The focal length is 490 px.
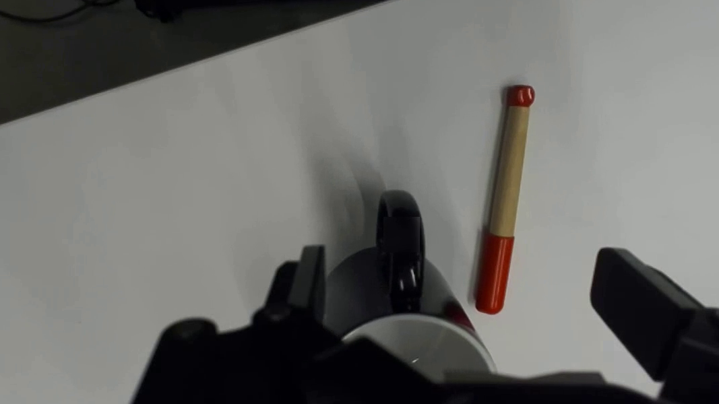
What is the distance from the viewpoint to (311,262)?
143mm

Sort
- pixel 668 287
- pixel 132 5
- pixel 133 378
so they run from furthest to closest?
pixel 132 5 > pixel 133 378 > pixel 668 287

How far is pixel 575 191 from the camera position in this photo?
1.019 ft

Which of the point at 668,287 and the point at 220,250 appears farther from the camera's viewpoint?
the point at 220,250

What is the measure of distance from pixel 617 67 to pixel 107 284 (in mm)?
346

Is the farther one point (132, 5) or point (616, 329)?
point (132, 5)

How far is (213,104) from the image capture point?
300 mm

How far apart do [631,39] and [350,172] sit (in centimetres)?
18.7

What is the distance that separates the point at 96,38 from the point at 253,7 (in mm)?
355

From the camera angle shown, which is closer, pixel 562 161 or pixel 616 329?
pixel 616 329

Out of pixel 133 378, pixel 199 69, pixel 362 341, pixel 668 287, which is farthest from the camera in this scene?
pixel 133 378

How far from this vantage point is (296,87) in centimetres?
29.9

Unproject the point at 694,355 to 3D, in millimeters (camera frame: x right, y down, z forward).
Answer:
(65, 30, 95)

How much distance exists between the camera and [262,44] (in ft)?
0.97

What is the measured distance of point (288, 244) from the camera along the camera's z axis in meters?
0.32

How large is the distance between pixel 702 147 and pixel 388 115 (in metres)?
0.20

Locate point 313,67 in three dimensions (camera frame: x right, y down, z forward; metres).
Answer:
(-0.028, -0.080, 0.297)

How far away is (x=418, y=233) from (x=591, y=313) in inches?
6.59

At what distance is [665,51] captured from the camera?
0.975 feet

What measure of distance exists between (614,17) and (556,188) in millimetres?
106

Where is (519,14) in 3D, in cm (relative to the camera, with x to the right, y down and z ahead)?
(9.5, -11.1, 29.3)

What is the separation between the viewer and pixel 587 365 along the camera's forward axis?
1.083 feet

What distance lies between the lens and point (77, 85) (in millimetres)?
1119
